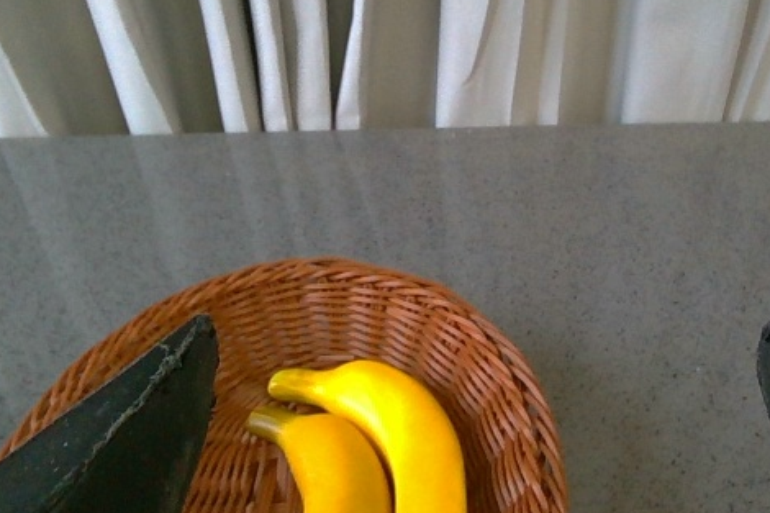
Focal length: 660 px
The distance from the gripper fingertips to the basket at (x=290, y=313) is what? Answer in cm. Answer: 29.5cm
Is the banana at (x=395, y=412) within a radius of 40cm around the gripper fingertips? Answer yes or no. Answer: yes
